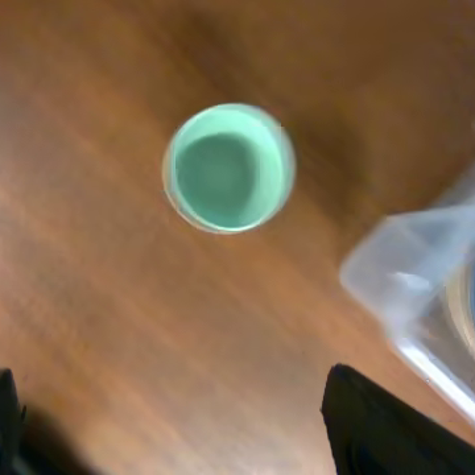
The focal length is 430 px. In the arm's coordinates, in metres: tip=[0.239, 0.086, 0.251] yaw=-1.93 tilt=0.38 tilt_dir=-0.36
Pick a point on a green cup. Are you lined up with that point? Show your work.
Green cup: at (230, 162)
Going straight down, the gripper lands at: (175, 256)
Gap right in the image ≈ 0.043 m
Gap up in the image ≈ 0.076 m
Image right, in the arm's axes = (cos(yaw), sin(yaw)) = (cos(-1.93), sin(-1.93)) = (-0.352, -0.936)
Image up, in the arm's axes = (-sin(yaw), cos(yaw)) = (0.936, -0.352)
Move = gap right × image right + gap up × image up = 0.043 × (-0.352, -0.936) + 0.076 × (0.936, -0.352) = (0.056, -0.067) m
New position = tip + move = (0.239, 0.086) + (0.056, -0.067) = (0.295, 0.019) m
Length of the move = √(0.056² + (-0.067)²) = 0.087 m
Lined up (within 0.02 m)? 0.087 ≥ 0.02, so no
